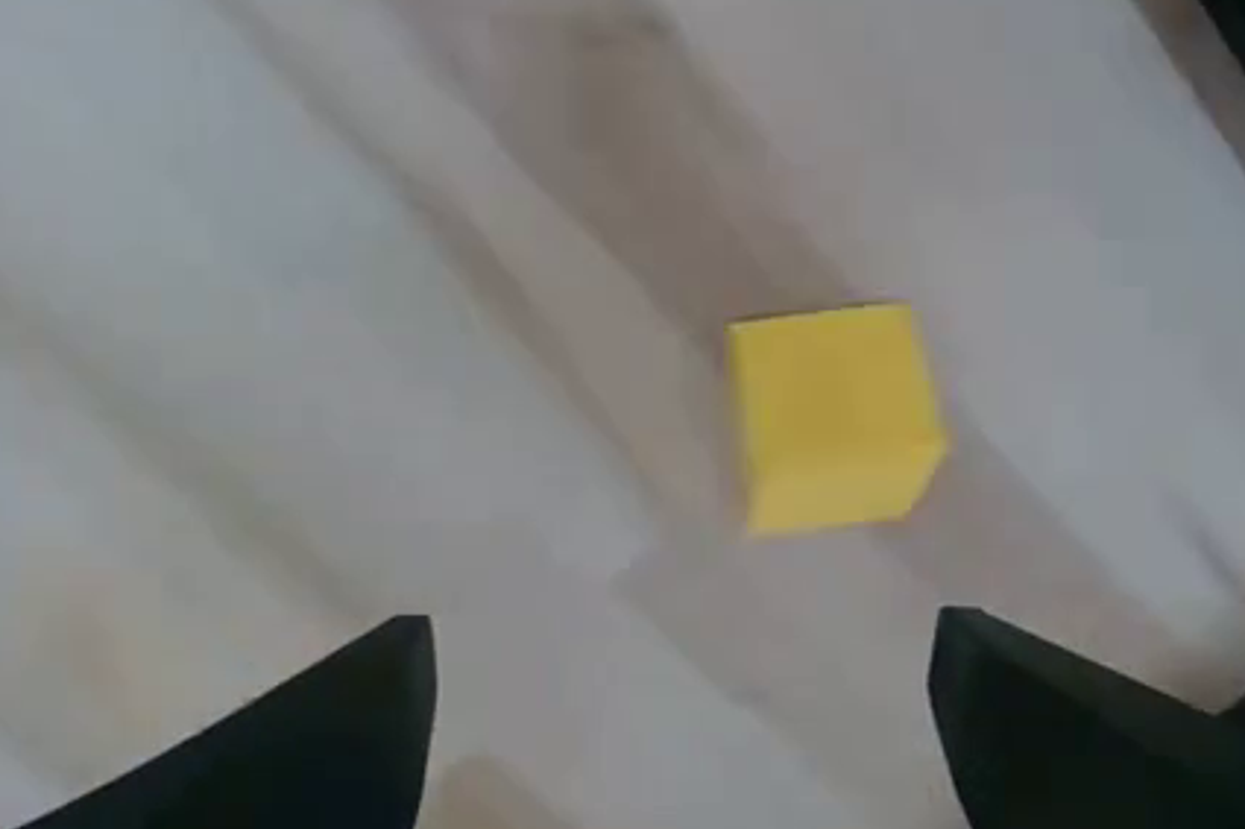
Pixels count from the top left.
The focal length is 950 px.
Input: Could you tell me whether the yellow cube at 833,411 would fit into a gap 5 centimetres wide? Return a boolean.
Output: True
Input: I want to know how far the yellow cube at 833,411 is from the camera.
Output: 16.7 centimetres.
